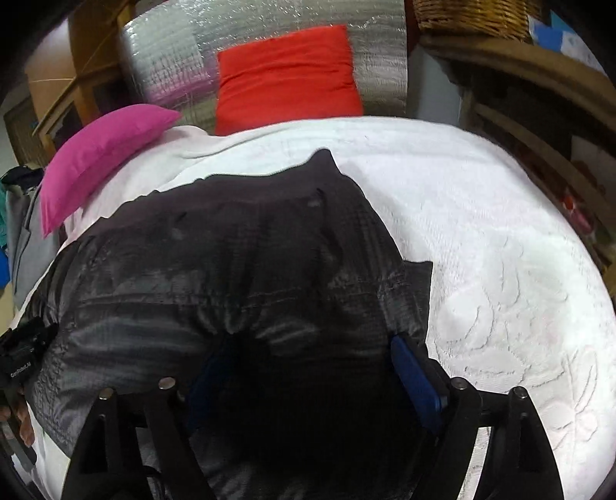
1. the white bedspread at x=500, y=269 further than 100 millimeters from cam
yes
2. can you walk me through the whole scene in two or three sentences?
a dark, shiny padded garment is spread out on a bed with a white textured cover, and black gripper parts with blue pads reach in from the bottom. a pink pillow and a red one sit toward the back, in front of a silvery reflective panel. there's wooden furniture on both sides, with a wicker basket at the top right.
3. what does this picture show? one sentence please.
it shows a black quilted-looking garment lying on a white-covered bed, with gripper parts at the bottom and bright pillows behind it.
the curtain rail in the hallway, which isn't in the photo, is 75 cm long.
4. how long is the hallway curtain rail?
it's 75 cm long.
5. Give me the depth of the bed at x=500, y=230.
185 millimeters
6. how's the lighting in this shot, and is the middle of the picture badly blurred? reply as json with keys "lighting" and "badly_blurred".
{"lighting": "indoor, dim around the edges", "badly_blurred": false}
